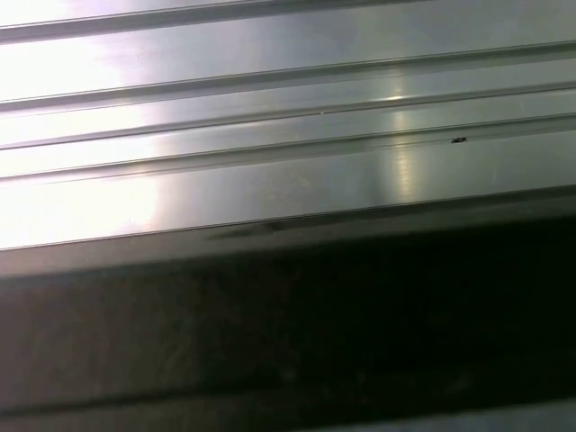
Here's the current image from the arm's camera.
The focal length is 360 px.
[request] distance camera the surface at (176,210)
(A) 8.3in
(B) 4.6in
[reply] (A) 8.3in
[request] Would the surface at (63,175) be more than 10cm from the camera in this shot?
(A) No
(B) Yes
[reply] (B) Yes
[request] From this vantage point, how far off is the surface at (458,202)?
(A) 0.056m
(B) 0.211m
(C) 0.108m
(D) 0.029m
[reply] (B) 0.211m
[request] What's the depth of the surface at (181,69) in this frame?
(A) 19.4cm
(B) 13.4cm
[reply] (A) 19.4cm
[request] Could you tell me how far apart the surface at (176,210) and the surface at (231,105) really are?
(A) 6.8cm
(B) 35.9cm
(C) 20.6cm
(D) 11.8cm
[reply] (A) 6.8cm
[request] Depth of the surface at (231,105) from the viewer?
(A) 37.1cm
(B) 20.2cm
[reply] (B) 20.2cm
